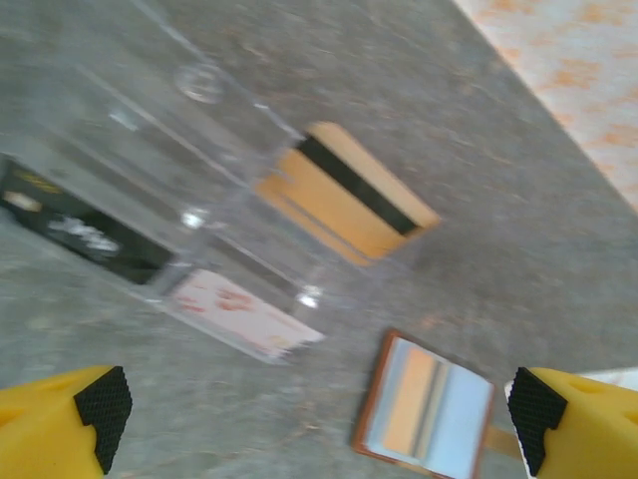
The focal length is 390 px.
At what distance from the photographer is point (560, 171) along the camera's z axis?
0.54m

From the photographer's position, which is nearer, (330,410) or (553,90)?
(330,410)

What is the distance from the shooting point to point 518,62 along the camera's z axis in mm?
494

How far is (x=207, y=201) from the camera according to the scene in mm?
265

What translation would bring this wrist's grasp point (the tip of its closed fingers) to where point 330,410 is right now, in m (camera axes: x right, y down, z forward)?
(0.012, 0.101, 0.218)

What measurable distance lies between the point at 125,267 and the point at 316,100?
200mm

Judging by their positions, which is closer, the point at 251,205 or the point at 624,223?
the point at 251,205

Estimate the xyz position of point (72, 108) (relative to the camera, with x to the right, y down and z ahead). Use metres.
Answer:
(-0.143, -0.078, 0.230)

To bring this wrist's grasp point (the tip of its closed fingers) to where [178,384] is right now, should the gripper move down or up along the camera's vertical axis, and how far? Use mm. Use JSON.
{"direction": "down", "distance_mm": 58}

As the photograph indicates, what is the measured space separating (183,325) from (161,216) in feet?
0.24

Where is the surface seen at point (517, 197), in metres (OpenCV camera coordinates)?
(0.248, -0.053, 0.475)

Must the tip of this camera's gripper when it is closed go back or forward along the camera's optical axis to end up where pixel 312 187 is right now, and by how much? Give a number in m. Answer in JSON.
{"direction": "forward", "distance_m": 0.115}

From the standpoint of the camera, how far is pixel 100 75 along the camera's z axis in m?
0.24

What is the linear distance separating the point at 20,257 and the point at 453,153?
382 millimetres

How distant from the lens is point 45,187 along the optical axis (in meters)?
0.18

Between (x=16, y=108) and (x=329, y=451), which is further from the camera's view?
(x=329, y=451)

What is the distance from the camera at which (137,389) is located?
0.24 meters

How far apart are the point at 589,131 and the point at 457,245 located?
344 millimetres

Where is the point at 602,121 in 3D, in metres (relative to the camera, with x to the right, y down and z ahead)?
(0.407, -0.168, 0.547)

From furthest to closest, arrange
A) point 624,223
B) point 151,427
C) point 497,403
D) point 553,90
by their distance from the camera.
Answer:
1. point 624,223
2. point 553,90
3. point 497,403
4. point 151,427

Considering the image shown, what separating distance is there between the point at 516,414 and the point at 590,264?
0.59m

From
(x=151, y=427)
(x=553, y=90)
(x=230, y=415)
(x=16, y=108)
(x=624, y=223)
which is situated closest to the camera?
(x=16, y=108)

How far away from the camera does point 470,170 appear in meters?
0.43

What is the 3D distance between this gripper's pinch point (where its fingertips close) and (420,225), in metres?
0.15

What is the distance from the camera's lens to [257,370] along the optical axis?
0.28 m

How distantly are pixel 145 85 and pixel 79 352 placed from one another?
0.17m

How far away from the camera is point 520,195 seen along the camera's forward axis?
18.86 inches
